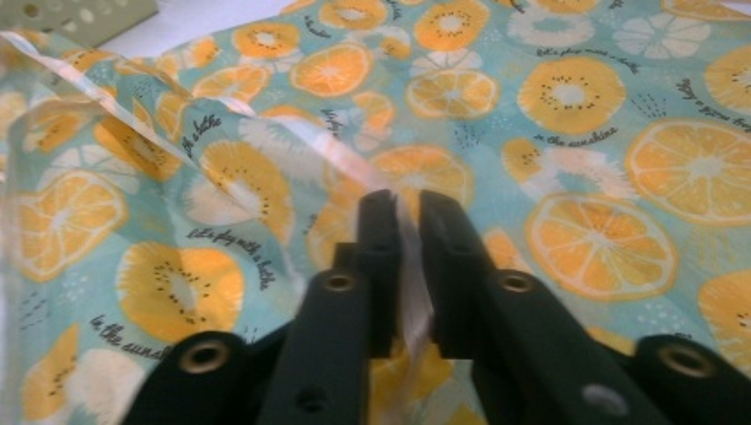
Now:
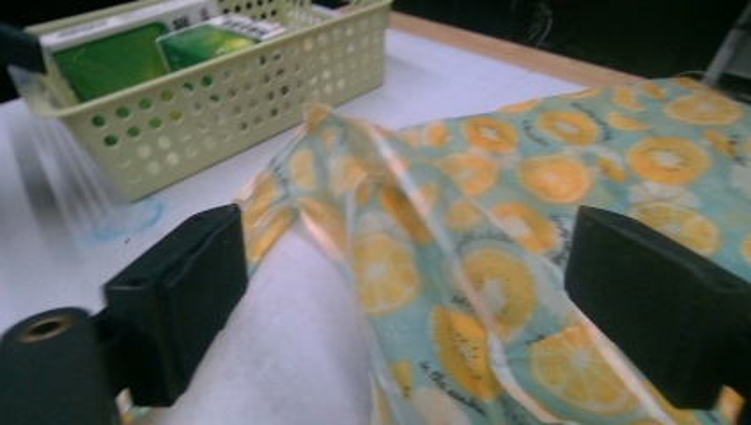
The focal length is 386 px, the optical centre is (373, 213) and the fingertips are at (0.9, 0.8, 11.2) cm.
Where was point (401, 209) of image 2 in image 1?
[127, 139]
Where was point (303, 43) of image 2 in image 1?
out of view
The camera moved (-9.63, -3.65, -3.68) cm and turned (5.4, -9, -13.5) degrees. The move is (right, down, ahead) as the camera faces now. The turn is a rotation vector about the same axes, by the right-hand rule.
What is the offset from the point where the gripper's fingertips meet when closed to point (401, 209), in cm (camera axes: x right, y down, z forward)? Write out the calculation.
Match in image 1: (127, 139)
Lens distortion: small
Corrected for the turn = (127, 139) rotated by (-5.4, 9, 13.5) degrees = (225, 137)
Shift in x = 225 - 401 = -176 px
Pixels from centre = 225 - 373 = -148 px
Depth = (focal length * move right - pixels from centre * move ahead) / shift = (386 * (-9.63) - (-148) * (-3.68)) / (-176) = (-3717.18 - 544.64) / (-176) = -4261.82 / (-176) = 24.2 cm
Right of the camera = (x - centre x) * depth / focal length = (401 - 373) * 24.2 / 386 = 1.8 cm
Down from the camera = (y - centre y) * depth / focal length = (209 - 213) * 24.2 / 386 = -0.3 cm
From the fingertips = (right, down, depth) - fingertips = (1.8, -0.3, 24.2) - (0.9, 0.8, 11.2) = (0.9, -1.1, 13.0) cm
Between the fingers? no
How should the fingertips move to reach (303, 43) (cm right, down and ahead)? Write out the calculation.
Match in image 1: out of view, so can't triangulate
Depth ≈ 31.1 cm
Right of the camera = (x - centre x) * depth / focal length = (303 - 373) * 31.1 / 386 = -5.6 cm
Down from the camera = (y - centre y) * depth / focal length = (43 - 213) * 31.1 / 386 = -13.7 cm
From the fingertips = (right, down, depth) - fingertips = (-5.6, -13.7, 31.1) - (0.9, 0.8, 11.2) = (-6.5, -14.5, 19.9) cm
Between the fingers? no
